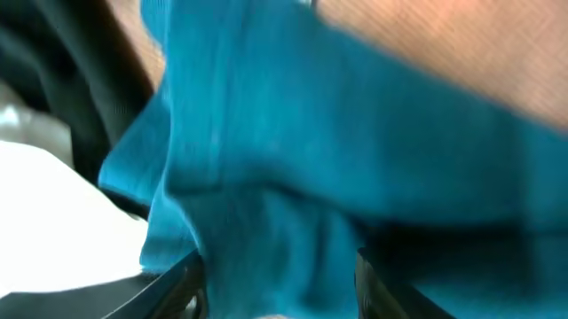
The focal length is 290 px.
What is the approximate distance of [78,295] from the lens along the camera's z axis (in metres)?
0.199

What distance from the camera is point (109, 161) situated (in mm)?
129

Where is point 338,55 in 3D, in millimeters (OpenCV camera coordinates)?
(22, -43, 117)

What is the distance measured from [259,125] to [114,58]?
7.5 cm

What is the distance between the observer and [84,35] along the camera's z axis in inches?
4.70

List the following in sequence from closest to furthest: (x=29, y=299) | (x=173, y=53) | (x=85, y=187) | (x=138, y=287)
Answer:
(x=173, y=53) → (x=85, y=187) → (x=138, y=287) → (x=29, y=299)

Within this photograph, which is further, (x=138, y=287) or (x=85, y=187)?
(x=138, y=287)

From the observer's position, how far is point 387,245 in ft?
0.410

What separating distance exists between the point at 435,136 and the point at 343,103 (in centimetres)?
4.3

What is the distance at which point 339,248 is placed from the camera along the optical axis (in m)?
0.125

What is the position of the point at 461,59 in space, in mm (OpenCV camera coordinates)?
(74, -42, 119)

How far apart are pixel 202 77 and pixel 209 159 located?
0.032 meters

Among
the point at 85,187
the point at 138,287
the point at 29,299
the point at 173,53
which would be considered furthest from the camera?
the point at 29,299

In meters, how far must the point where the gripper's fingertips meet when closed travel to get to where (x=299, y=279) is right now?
0.034

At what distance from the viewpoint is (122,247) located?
0.155m

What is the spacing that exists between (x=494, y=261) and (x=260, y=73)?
12.2 centimetres

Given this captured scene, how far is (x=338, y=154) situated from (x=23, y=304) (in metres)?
0.254

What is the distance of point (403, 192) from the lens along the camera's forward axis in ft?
0.400

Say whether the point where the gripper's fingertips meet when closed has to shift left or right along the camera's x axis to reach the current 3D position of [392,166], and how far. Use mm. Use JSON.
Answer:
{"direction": "right", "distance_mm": 46}

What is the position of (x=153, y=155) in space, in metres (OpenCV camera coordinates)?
(-0.061, -0.002, 0.133)

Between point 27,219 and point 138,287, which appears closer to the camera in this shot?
point 27,219

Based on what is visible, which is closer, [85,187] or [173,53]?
[173,53]

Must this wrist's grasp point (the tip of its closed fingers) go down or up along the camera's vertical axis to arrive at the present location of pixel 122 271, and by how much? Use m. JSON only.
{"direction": "down", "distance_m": 0.030}

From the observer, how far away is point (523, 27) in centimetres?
11.2

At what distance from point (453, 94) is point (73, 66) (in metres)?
0.166

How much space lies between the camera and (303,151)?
0.389 ft

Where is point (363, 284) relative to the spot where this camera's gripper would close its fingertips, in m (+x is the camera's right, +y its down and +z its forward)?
(0.024, 0.003, -0.010)
